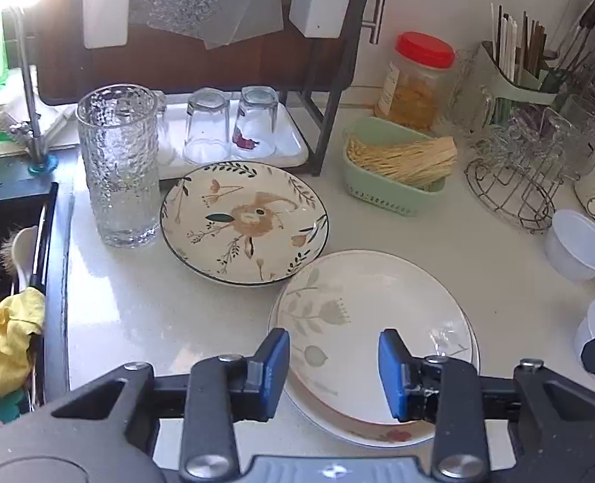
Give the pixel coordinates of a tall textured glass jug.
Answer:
(118, 166)

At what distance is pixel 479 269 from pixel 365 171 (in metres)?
0.19

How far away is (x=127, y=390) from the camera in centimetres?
8.3

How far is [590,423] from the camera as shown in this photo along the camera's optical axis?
61mm

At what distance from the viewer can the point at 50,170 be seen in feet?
1.61

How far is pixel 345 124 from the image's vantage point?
0.66 meters

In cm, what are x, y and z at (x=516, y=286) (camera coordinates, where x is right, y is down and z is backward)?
(27.4, 5.7, -49.2)

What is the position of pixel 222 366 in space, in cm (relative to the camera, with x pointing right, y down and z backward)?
(-1.8, 3.0, -9.9)

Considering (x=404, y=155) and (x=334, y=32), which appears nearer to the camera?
(x=334, y=32)

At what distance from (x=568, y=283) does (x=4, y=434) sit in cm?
62.5

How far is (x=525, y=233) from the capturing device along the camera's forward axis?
565 mm

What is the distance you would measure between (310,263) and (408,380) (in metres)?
0.30

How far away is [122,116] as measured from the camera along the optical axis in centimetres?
38.3

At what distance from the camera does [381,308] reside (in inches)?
16.63

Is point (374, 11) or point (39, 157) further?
point (374, 11)

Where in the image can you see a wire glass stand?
(520, 166)

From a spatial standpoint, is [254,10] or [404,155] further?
[404,155]

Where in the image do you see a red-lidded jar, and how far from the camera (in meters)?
(417,80), 0.579 meters

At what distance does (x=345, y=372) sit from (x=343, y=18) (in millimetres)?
354

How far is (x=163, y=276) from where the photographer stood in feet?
1.37
